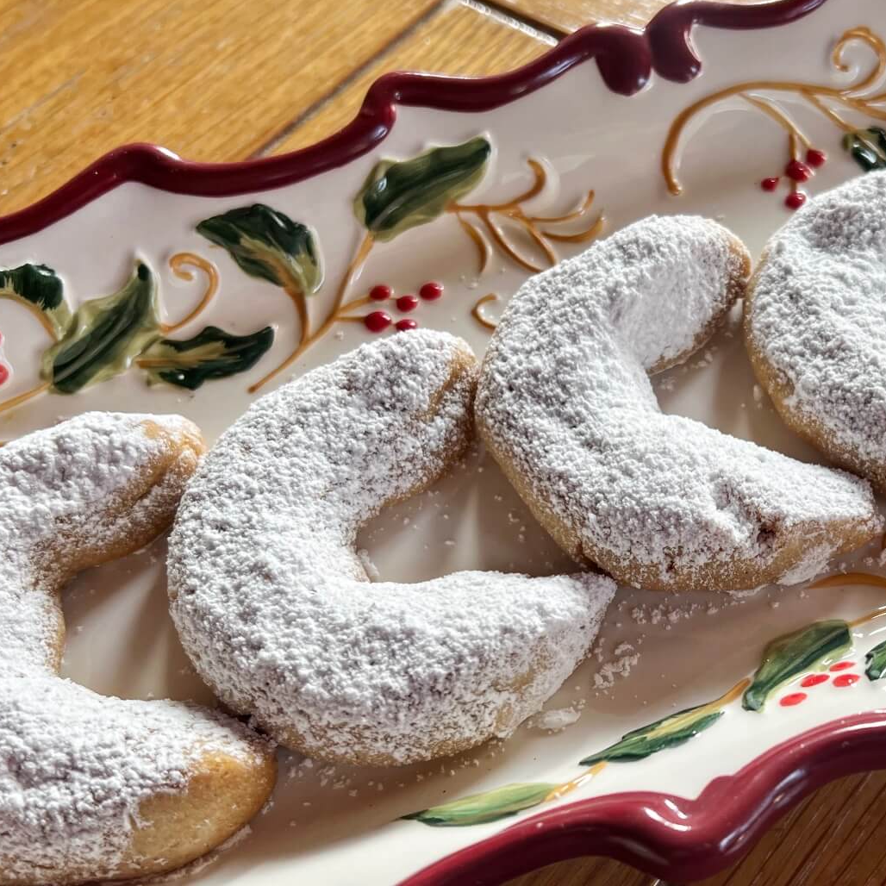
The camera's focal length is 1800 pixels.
### Can I get the width of the crescent cookie at (320, 589)? Measure in inches. Leave out the unit.
2

